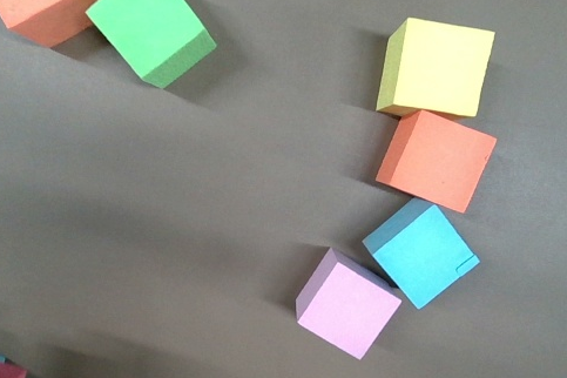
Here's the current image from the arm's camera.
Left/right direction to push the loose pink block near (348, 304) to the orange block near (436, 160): right.
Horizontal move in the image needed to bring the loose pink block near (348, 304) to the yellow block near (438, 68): right.
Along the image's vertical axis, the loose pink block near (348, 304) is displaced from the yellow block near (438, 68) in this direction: down.
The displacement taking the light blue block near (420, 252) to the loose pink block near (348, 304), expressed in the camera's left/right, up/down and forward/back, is 5.6 centimeters to the left, 4.0 centimeters down and 0.5 centimeters forward.
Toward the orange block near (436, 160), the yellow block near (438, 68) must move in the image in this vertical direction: down.
